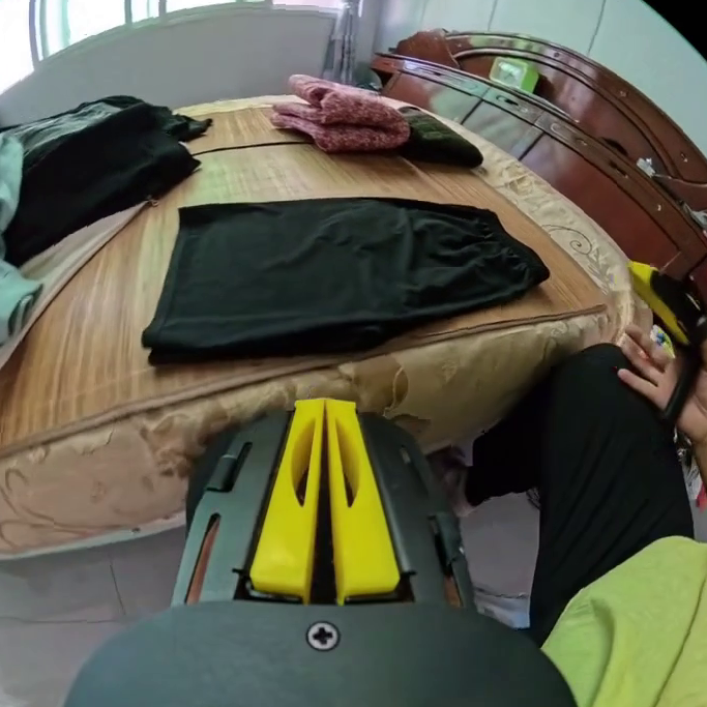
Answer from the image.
> If you stretched a string from the surface at (481,237) straight to the surface at (457,239), how long would it be in inches? Tell me briefly.
I get 2.3 inches.
> The surface at (118,352) is it farther from camera than the surface at (205,219)?
no
> Report the depth value at the surface at (457,239). Report lengths in inches. Tell me briefly.
19.3 inches from the camera.
> Quick one: depth of the surface at (157,263) in inches? Tell me briefly.
14.6 inches from the camera.
